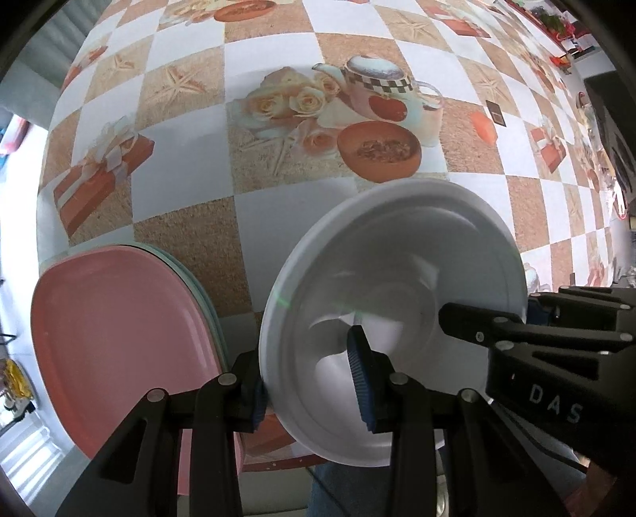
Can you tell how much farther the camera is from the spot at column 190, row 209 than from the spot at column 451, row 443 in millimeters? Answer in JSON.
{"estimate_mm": 65}

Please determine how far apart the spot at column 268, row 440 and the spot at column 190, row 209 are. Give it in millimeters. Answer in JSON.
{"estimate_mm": 151}

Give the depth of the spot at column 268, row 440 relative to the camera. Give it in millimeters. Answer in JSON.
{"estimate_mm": 132}

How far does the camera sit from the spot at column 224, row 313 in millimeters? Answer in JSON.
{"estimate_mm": 125}

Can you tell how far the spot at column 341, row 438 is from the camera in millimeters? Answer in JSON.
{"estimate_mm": 91}

